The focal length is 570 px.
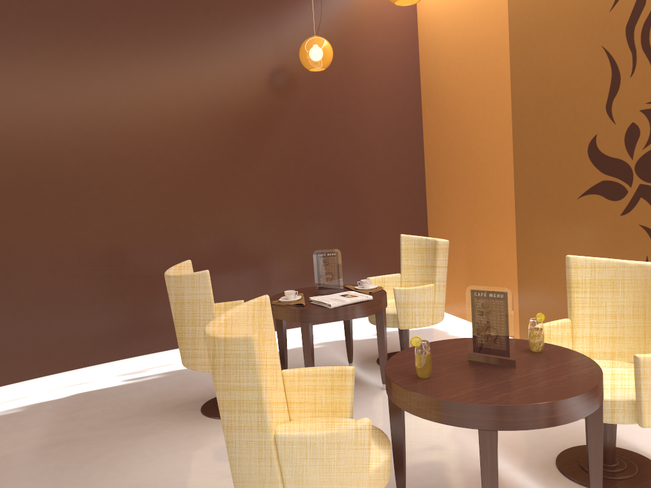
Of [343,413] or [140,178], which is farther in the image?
[140,178]

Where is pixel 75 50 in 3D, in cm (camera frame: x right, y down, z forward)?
(-204, -158, 464)

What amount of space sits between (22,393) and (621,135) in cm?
476

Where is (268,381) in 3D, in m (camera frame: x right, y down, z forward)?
(-0.25, 0.60, 2.47)

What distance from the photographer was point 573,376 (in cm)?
221

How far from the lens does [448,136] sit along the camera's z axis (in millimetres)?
5493

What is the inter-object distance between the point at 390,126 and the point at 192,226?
7.37ft

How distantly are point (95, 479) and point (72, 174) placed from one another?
8.52 feet

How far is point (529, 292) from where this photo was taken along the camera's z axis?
4.53 m

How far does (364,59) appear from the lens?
5713 millimetres

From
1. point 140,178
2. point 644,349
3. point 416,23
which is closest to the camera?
point 644,349

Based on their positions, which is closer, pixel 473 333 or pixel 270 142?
pixel 473 333

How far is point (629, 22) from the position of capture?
3386 mm

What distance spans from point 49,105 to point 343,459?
12.9ft

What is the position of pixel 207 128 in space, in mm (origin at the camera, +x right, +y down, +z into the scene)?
(-1076, -1055, 5196)

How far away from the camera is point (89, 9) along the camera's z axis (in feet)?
15.4

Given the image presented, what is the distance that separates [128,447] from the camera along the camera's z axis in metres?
3.42

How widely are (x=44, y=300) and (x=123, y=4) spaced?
255 cm

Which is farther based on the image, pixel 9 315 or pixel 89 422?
pixel 9 315

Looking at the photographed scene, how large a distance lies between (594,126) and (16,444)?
4.22 meters

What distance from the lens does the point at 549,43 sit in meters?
4.05

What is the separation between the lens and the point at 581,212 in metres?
3.91

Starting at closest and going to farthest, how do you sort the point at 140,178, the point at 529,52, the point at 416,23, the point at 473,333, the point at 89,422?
the point at 473,333 < the point at 89,422 < the point at 529,52 < the point at 140,178 < the point at 416,23
